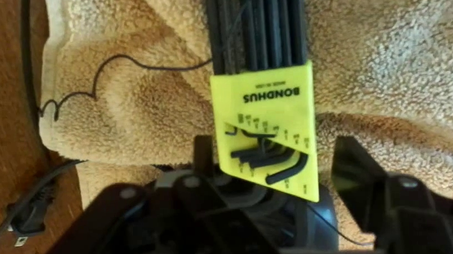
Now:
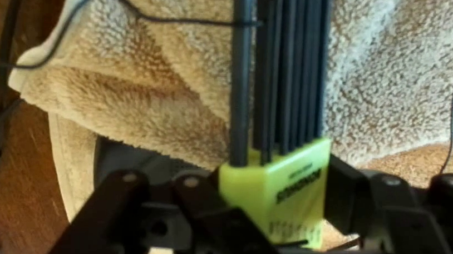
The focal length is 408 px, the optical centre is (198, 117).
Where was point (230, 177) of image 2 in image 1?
moved
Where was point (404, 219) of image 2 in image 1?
on the gripper
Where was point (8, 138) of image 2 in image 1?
[49, 214]
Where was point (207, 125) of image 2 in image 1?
hidden
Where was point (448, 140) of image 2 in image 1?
out of view
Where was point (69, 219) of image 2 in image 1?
out of view
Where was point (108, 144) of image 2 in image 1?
hidden
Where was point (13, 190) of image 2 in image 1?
out of view
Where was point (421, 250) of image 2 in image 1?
on the gripper
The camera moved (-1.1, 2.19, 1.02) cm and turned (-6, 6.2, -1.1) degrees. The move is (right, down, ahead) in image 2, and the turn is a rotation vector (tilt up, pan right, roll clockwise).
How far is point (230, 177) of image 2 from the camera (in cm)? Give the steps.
In image 1: it moved, so can't triangulate
Depth by eye: about 12.1 cm
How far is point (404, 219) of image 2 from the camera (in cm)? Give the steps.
In image 1: it moves with the camera, so can't triangulate
Depth by eye: about 9.8 cm
